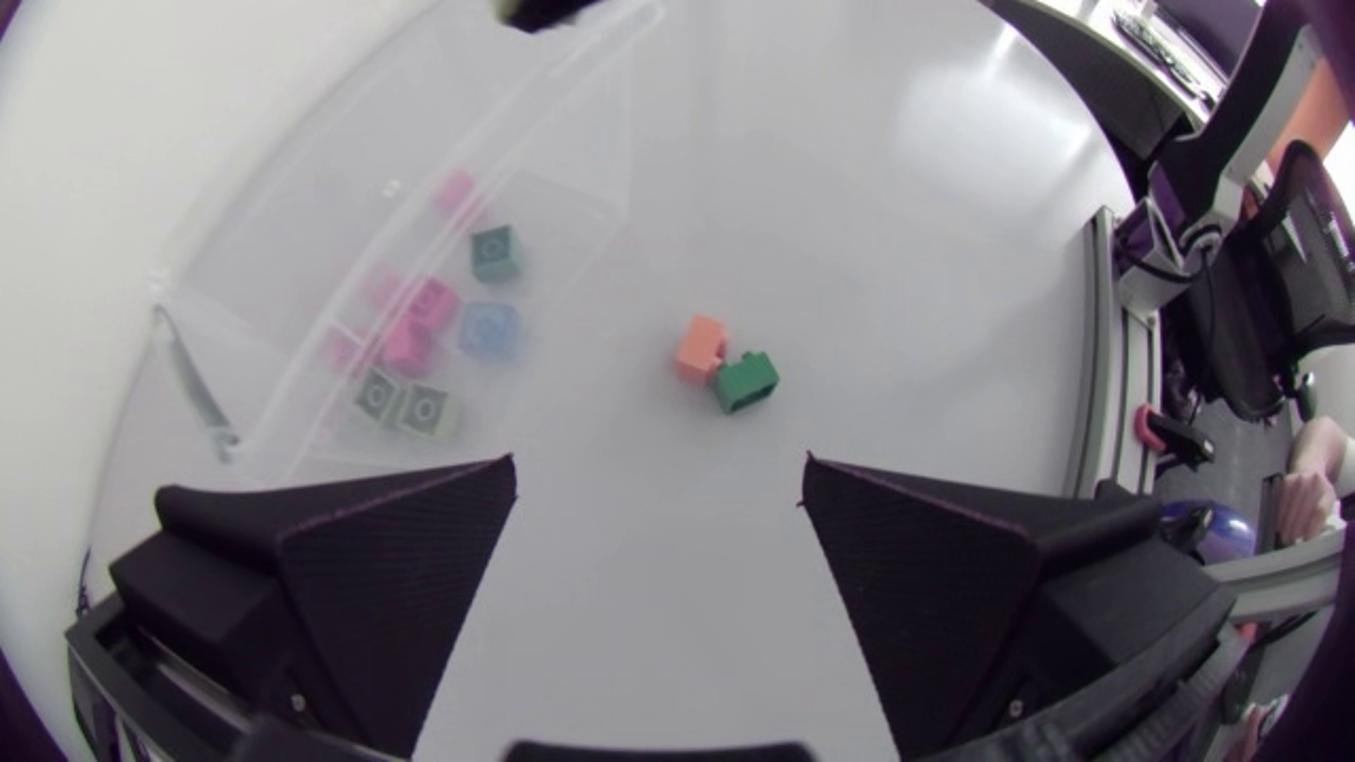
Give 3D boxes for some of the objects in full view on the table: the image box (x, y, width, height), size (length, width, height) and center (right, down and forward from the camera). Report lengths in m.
- green toy block: [711, 351, 68, 64]; [0.034, 0.024, 0.030]; [0.038, 0.004, 0.279] m

